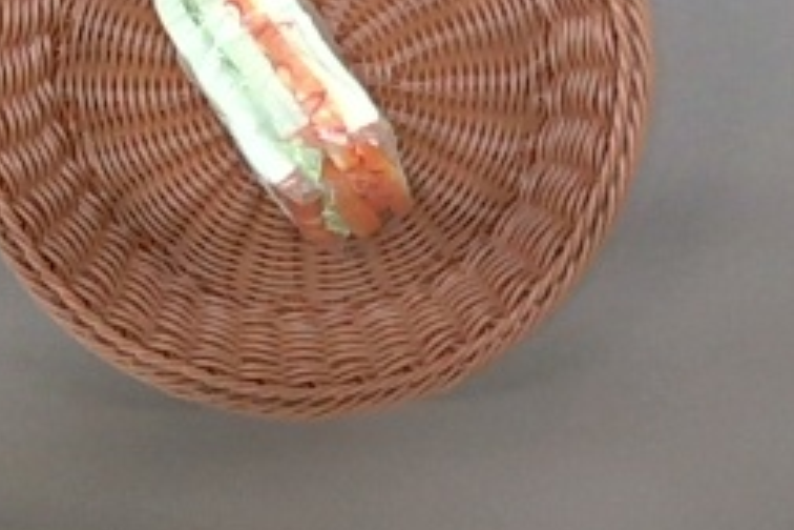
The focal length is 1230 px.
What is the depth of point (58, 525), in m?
0.61
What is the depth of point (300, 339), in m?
0.56
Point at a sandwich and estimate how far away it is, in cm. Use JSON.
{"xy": [281, 77], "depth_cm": 45.3}
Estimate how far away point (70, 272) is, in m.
0.53
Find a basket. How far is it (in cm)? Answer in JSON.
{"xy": [42, 235], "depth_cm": 52.6}
